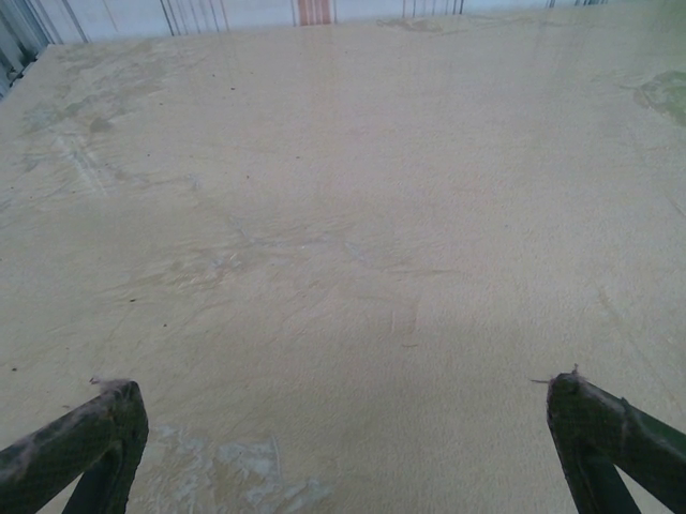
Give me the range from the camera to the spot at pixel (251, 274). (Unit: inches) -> 7.8 in
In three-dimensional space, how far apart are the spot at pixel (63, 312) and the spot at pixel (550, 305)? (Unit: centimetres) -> 21.9 cm
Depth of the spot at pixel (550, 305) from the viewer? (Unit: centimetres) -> 17.9 cm
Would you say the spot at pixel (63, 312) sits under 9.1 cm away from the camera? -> no
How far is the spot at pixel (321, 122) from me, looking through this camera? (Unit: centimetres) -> 27.3 cm
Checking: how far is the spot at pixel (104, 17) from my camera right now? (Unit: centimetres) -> 39.5 cm
